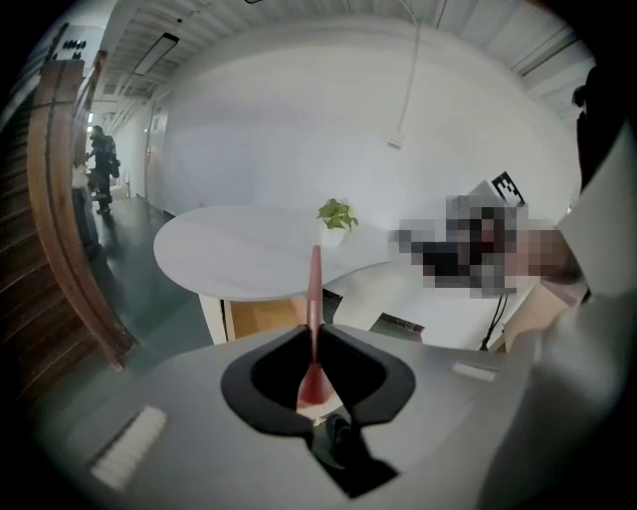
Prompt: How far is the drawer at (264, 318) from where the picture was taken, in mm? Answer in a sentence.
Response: The drawer at (264, 318) has a depth from the camera of 421mm.

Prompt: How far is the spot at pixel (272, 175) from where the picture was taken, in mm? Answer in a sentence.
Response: The spot at pixel (272, 175) has a depth from the camera of 1111mm.

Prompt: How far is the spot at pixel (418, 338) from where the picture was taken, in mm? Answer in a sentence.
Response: The spot at pixel (418, 338) has a depth from the camera of 1101mm.

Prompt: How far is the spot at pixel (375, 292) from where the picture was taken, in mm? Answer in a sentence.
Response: The spot at pixel (375, 292) has a depth from the camera of 815mm.

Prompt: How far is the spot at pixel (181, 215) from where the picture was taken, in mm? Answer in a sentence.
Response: The spot at pixel (181, 215) has a depth from the camera of 397mm.

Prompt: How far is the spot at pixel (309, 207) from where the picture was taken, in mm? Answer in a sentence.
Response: The spot at pixel (309, 207) has a depth from the camera of 1115mm.

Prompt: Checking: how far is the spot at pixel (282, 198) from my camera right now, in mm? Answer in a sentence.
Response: From the lens, the spot at pixel (282, 198) is about 1155mm away.

